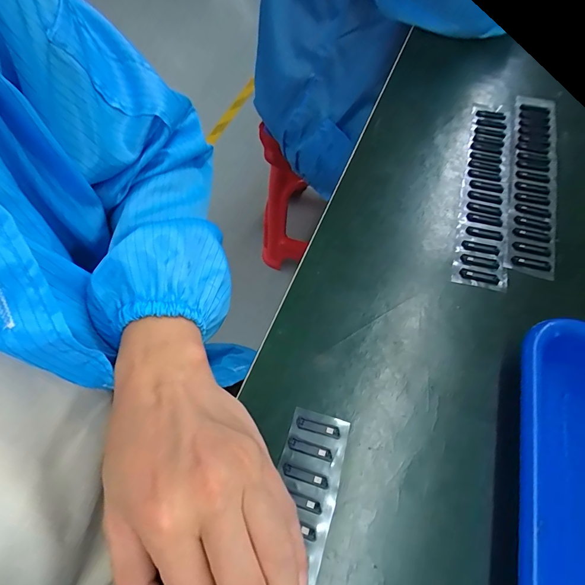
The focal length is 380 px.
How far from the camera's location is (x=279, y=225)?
3.554 feet

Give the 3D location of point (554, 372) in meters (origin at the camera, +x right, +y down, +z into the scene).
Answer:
(0.161, 0.049, 0.236)

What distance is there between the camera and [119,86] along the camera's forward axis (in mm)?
268

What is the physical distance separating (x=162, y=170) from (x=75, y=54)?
9.0 cm

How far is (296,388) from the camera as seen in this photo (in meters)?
0.249

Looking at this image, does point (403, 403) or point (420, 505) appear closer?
point (420, 505)

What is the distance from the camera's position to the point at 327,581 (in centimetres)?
19.8

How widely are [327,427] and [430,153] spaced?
10.44 inches

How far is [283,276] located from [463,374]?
0.997 meters

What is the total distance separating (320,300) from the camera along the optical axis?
0.923 feet

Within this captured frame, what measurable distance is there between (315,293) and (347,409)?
0.087 metres

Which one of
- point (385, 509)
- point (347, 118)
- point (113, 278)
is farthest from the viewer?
point (347, 118)

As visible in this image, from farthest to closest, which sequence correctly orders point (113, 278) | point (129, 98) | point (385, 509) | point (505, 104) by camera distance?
point (505, 104)
point (129, 98)
point (113, 278)
point (385, 509)

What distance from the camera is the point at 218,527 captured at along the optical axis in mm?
164

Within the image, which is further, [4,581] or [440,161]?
[440,161]

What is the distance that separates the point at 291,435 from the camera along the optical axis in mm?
235

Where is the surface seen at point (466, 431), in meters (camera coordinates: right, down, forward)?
(0.105, 0.084, 0.232)

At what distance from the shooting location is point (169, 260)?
251mm

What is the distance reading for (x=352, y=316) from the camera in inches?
10.70

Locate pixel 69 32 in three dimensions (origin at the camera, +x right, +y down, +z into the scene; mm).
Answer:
(-130, -152, 223)

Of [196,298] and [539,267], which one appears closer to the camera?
[196,298]

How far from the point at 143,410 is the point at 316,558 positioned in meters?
0.121

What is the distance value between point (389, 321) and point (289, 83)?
58.0 centimetres
